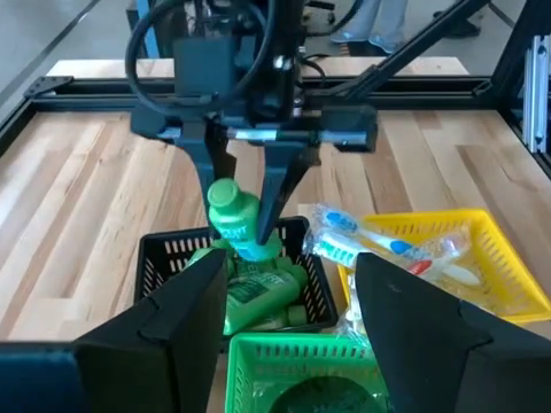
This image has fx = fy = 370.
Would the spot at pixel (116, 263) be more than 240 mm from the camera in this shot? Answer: yes
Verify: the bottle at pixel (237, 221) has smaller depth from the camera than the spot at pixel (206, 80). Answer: no
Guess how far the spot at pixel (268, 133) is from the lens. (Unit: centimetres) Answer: 24.8
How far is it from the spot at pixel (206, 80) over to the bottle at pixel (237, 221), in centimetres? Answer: 9.4
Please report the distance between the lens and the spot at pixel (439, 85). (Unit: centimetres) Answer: 60.9
